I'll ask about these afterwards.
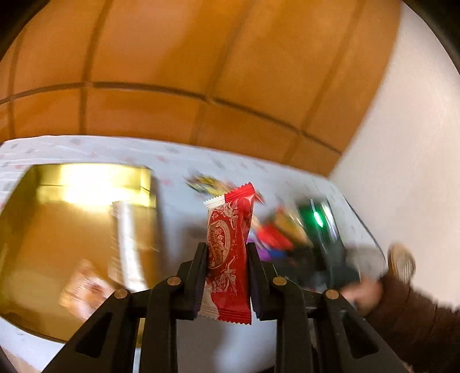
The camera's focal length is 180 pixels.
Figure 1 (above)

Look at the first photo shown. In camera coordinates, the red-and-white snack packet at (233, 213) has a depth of 11 cm.
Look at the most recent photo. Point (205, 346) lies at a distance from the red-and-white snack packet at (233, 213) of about 17 cm.
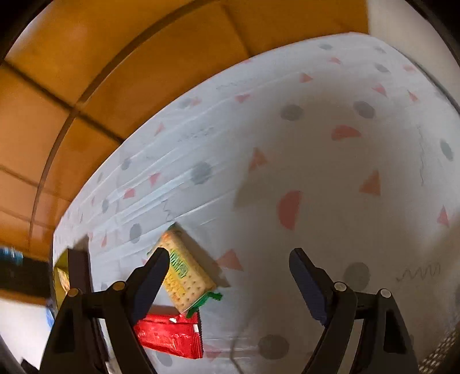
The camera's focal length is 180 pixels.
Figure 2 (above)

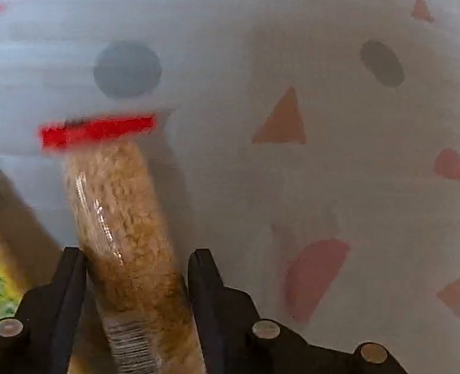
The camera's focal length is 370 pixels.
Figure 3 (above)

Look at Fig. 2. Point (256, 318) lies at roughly 14 cm from the camera.
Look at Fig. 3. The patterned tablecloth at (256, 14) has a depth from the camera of 17 cm.
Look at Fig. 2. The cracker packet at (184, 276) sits 16 cm from the camera.
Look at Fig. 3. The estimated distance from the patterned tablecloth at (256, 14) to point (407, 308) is 16 cm.
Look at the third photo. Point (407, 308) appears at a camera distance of 15 cm.
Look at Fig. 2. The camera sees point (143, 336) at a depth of 17 cm.
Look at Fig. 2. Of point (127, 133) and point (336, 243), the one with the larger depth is point (127, 133).
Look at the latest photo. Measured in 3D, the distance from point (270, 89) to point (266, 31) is 3 cm.
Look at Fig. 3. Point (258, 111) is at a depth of 16 cm.
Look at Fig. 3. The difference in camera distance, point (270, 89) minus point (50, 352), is 9 cm.
